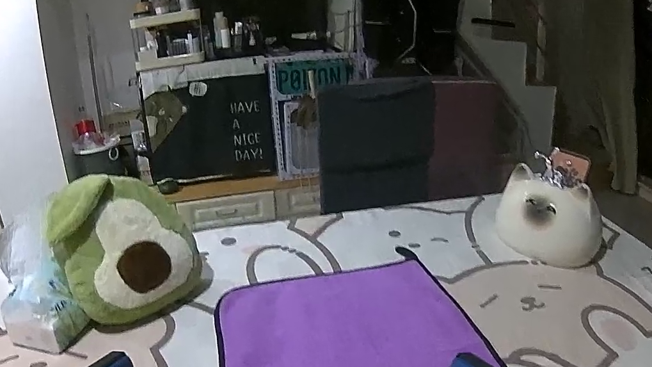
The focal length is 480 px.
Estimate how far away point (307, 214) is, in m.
2.41
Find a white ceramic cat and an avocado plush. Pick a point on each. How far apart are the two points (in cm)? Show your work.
White ceramic cat: pixel (549, 224), depth ≈ 60.4 cm
Avocado plush: pixel (127, 253), depth ≈ 55.2 cm
Gap across the image ≈ 56.3 cm
Depth gap = 60.4 - 55.2 = 5.2 cm
Distance = sqrt(gap across the image^2 + depth gap^2) = sqrt(56.3^2 + 5.2^2) = 56.5 cm
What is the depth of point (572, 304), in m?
0.54
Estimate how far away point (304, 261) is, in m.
0.68
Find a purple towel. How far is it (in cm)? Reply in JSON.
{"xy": [343, 354], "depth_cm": 50.1}
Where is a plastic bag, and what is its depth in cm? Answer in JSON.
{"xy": [41, 314], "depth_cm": 50.3}
